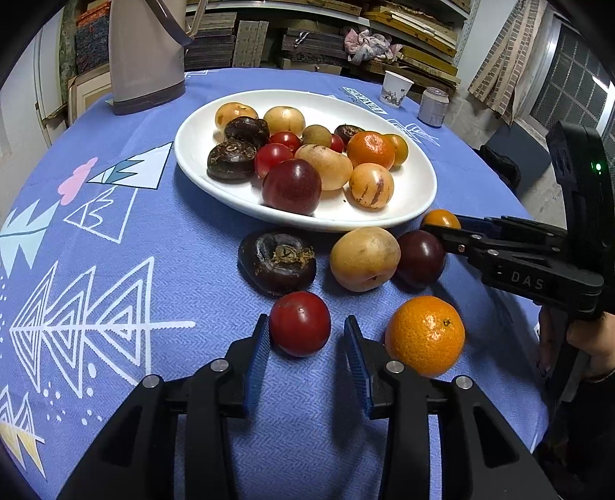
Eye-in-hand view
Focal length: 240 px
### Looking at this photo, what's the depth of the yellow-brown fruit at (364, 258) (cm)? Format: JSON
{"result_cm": 12.2}

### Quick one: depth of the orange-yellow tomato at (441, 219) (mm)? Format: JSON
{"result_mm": 161}

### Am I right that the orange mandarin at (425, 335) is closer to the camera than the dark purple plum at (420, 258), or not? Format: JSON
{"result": true}

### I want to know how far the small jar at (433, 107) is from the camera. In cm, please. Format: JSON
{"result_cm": 39.2}

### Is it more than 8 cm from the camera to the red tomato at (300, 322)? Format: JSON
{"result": true}

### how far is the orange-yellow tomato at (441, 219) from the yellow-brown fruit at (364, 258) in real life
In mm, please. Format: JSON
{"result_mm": 90}

